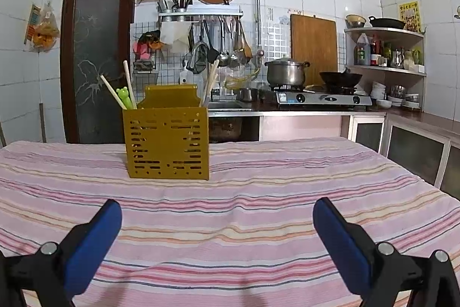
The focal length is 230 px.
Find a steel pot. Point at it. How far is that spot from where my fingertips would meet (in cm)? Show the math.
Where the fingertips would meet: pixel (217, 195), depth ≈ 12.9 cm
Steel pot: pixel (285, 73), depth ≈ 132.7 cm
Ahead = object depth − fingertip depth = 132.7 − 12.9 = 119.8 cm
Right of the fingertips ≈ 41.7 cm
Down from the fingertips ≈ -37.7 cm
Straight-line distance = √(ahead² + right² + down²) = √(119.8² + 41.7² + (-37.7)²) = 132.3 cm
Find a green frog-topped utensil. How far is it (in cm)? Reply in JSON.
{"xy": [124, 95], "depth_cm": 38.6}
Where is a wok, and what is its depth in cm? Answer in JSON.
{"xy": [341, 79], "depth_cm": 135.9}
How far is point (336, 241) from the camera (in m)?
0.079
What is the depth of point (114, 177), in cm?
40.9
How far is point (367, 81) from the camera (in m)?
1.751
